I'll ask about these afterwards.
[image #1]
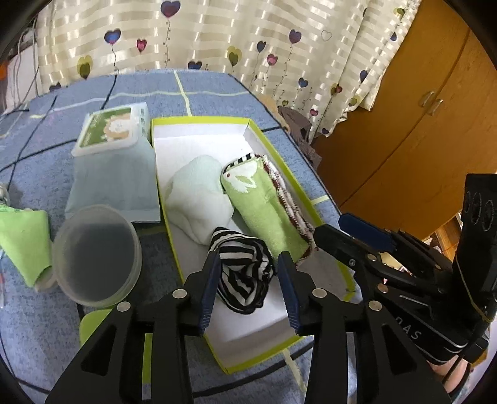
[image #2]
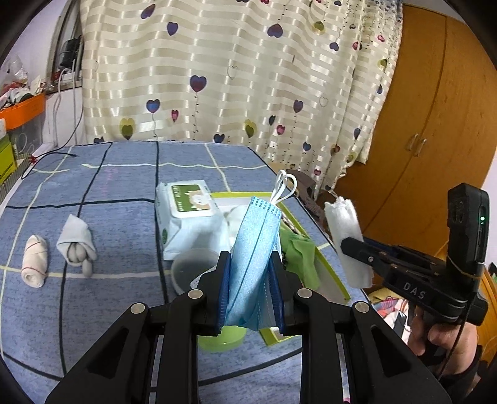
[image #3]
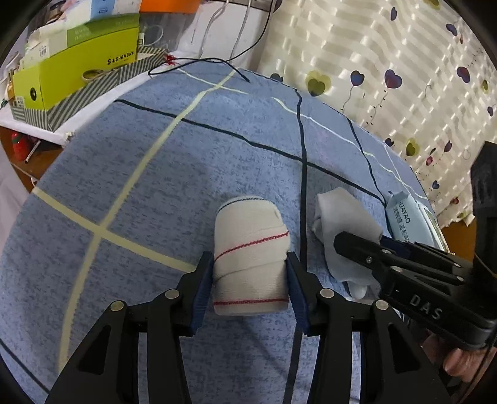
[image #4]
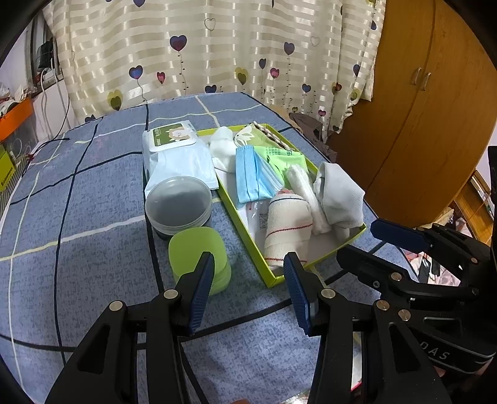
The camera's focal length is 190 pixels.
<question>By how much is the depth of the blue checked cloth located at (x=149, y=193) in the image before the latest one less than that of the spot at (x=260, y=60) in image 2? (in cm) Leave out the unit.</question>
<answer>40.6</answer>
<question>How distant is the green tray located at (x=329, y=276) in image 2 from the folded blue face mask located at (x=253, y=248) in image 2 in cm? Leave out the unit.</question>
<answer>25.0</answer>
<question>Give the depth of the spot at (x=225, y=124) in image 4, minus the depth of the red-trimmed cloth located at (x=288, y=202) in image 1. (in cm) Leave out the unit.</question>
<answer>24.4</answer>
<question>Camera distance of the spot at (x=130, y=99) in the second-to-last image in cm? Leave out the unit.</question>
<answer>19.5</answer>
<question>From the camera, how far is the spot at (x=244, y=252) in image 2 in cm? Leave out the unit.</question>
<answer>11.0</answer>
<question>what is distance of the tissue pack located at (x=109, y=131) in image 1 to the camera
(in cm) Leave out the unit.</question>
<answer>12.8</answer>
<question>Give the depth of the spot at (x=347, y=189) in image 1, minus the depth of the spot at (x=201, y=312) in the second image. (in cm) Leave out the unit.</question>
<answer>85.0</answer>
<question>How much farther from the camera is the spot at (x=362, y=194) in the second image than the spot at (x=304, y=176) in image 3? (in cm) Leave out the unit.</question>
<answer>71.3</answer>
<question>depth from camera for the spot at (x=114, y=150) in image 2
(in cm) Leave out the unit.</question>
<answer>44.7</answer>
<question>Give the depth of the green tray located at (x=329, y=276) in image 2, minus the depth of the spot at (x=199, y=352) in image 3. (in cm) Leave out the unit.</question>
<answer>20.2</answer>
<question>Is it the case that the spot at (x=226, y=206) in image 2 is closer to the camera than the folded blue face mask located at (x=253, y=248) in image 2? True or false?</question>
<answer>False.</answer>
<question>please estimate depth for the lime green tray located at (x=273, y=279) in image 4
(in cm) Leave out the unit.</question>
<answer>17.1</answer>
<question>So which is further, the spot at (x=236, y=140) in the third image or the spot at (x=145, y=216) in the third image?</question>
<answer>spot at (x=236, y=140) in the third image</answer>
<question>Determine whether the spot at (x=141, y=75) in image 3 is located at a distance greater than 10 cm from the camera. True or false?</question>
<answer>True.</answer>
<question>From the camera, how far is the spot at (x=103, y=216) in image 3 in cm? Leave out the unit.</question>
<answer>11.7</answer>
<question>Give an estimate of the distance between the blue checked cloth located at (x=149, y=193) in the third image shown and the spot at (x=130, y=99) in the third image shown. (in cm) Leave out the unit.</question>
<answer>16.9</answer>
